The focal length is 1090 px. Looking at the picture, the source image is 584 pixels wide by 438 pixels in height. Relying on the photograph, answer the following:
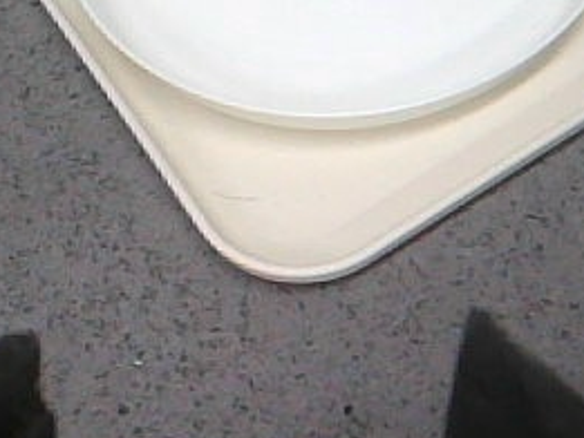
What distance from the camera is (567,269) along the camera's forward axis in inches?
11.97

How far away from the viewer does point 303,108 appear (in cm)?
33.3

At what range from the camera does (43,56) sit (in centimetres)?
35.7

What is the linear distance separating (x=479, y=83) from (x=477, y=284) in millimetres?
60

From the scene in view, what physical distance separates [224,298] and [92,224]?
0.048 meters

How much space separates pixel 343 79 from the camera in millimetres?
338

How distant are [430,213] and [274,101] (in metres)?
0.063

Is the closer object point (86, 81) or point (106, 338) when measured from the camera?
point (106, 338)

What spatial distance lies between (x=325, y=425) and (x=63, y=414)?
0.070 meters

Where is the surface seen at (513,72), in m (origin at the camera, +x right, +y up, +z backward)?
(0.065, 0.043, -0.324)

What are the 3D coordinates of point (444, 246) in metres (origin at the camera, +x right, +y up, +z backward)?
(0.043, -0.008, -0.311)

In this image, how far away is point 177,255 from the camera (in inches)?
12.46

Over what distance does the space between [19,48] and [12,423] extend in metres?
0.278

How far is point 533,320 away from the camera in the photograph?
0.298 meters

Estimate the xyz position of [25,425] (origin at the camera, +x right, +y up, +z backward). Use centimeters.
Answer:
(-2.5, -2.0, -10.5)

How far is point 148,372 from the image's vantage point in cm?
30.0

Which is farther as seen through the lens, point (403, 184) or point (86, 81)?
point (86, 81)

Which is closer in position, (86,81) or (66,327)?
(66,327)

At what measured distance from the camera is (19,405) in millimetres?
103

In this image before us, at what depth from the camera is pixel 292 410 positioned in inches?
11.46
